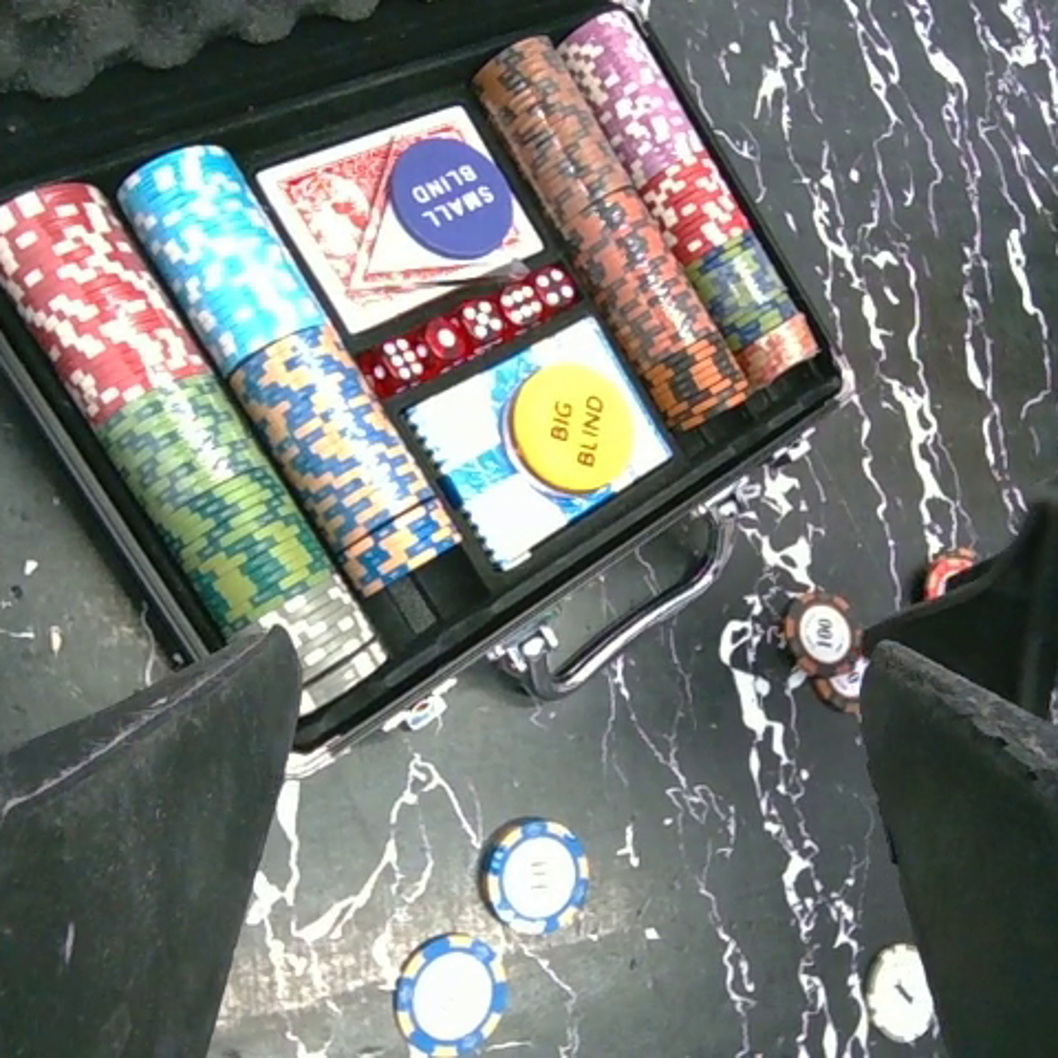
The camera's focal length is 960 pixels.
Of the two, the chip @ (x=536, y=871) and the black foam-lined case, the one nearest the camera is the black foam-lined case.
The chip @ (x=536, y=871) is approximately 0.040 metres in width.
